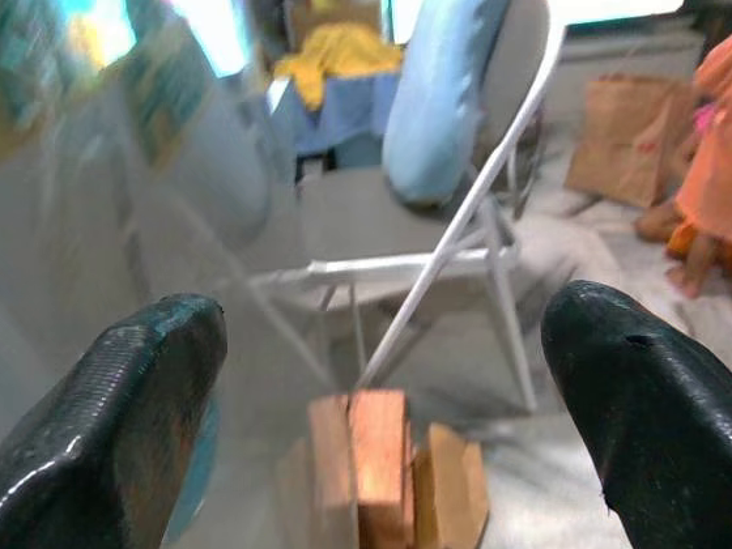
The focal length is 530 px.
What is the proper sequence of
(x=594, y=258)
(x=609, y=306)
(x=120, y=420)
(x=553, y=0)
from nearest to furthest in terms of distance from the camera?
(x=120, y=420)
(x=609, y=306)
(x=553, y=0)
(x=594, y=258)

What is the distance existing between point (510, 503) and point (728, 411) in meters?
0.957

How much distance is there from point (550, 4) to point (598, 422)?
762mm

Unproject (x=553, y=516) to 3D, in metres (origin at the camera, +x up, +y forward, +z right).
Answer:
(-0.405, 0.888, 0.312)

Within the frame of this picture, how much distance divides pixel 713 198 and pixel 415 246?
0.724 metres

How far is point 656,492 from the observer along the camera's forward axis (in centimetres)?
7.0

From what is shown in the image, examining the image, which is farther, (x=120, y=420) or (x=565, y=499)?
(x=565, y=499)

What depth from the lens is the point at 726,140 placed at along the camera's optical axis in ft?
3.553

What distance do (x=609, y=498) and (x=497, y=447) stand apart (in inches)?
39.15

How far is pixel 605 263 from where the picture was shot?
1439 millimetres

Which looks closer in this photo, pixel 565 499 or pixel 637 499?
pixel 637 499

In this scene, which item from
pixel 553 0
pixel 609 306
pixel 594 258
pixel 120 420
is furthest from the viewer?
pixel 594 258

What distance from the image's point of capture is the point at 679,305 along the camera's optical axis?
1.278 metres

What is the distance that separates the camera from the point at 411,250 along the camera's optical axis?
33.86 inches

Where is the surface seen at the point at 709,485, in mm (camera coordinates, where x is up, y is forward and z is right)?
(-24, 62, 39)

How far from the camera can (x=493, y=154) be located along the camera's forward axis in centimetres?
74.9

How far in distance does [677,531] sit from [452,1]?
0.890 meters

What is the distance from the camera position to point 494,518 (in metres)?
0.900

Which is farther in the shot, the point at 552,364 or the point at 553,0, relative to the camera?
the point at 553,0

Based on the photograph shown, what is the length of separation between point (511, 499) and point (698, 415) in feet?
3.152

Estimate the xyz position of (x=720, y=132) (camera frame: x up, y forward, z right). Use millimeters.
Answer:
(281, 1087, 703)

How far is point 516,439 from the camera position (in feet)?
3.335

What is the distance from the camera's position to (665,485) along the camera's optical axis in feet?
0.224
